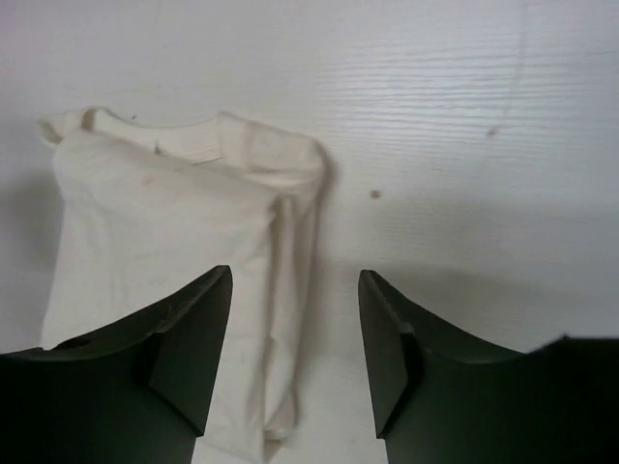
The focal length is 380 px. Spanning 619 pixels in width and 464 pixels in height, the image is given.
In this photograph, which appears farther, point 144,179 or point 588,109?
point 144,179

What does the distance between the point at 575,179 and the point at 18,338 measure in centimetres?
55.8

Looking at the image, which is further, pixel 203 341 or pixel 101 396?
pixel 203 341

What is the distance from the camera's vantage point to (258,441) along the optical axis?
0.313 m

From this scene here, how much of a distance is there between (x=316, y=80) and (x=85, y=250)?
27.7 centimetres

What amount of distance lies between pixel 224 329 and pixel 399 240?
137 millimetres

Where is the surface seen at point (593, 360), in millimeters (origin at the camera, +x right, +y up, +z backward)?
(26, -11, -34)

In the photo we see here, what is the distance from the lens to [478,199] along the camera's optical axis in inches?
8.59

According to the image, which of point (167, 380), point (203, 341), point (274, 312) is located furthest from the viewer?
point (274, 312)

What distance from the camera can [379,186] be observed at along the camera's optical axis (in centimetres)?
24.0

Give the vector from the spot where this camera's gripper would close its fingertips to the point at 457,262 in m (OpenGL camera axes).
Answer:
(0.096, 0.002, -0.079)

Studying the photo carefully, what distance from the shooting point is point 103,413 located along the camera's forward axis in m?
0.060

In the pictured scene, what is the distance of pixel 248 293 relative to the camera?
0.293 m

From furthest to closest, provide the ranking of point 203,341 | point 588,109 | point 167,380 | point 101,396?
point 588,109, point 203,341, point 167,380, point 101,396

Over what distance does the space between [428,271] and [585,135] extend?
0.109 meters

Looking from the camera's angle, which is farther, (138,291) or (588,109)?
(138,291)

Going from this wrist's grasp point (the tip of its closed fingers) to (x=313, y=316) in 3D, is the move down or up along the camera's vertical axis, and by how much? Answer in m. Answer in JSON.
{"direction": "down", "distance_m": 0.040}

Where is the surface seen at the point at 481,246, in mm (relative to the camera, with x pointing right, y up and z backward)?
(101, -5, -222)

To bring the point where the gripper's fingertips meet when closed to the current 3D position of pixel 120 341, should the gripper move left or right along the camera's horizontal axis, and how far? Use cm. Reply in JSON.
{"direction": "left", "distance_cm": 3.2}

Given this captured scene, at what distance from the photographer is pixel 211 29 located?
27.1 cm

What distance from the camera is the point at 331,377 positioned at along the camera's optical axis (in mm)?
275

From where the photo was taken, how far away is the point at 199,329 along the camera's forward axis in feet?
0.362

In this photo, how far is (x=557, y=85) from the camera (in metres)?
0.195

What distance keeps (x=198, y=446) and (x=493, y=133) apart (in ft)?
1.144

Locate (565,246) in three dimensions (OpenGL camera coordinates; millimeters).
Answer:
(139, -5, -204)

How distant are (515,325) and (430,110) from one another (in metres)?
0.135

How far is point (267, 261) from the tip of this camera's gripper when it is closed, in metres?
0.135
